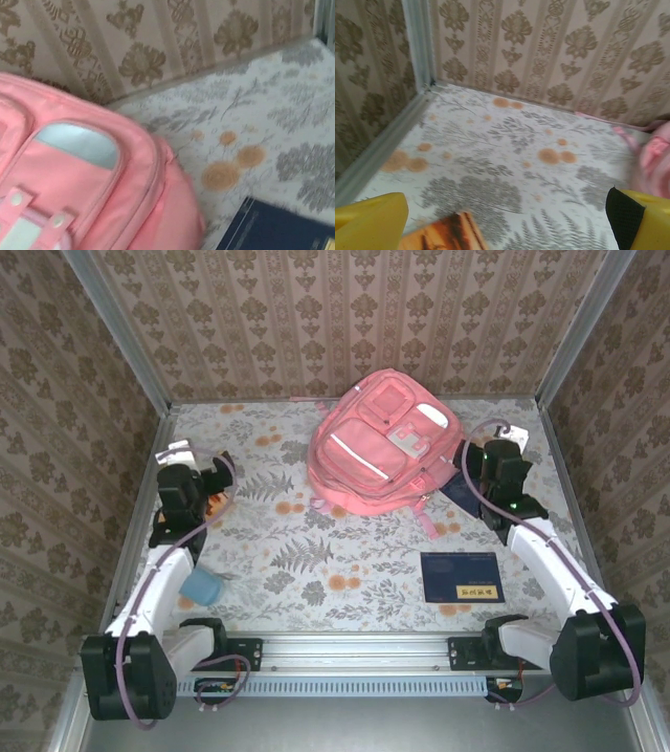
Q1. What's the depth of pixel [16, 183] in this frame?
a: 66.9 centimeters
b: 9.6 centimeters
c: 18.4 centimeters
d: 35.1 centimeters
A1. d

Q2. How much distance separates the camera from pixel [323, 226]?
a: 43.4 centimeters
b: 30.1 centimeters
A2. b

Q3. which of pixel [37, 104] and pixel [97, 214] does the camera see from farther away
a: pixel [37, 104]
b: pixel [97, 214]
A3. a

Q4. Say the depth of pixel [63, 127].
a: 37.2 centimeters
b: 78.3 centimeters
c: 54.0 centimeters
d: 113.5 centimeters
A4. a

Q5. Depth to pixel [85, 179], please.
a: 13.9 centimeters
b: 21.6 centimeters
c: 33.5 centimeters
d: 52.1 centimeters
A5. c

